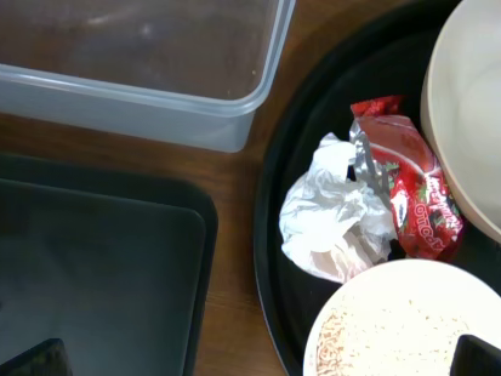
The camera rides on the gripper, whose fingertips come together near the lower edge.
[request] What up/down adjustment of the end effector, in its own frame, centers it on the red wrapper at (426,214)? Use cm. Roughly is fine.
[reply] 3 down
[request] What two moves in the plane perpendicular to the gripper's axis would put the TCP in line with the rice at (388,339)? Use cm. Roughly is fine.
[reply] 7 right / 9 down
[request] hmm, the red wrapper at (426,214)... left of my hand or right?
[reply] right
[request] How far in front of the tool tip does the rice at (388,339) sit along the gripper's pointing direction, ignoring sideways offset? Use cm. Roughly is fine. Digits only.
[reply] 10
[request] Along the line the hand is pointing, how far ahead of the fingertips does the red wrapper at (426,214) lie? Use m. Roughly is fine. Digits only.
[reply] 0.14
